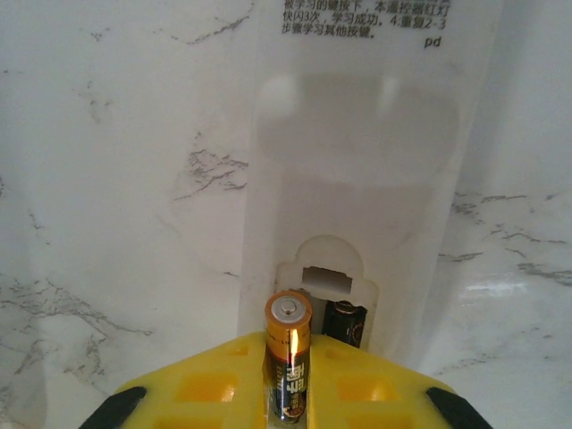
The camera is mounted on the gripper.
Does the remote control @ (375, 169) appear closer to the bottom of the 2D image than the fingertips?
no

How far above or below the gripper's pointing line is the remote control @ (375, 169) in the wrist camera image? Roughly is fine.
5 cm up

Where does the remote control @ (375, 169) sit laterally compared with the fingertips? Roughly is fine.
2 cm right

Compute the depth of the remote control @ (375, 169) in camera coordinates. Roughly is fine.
roughly 7 cm

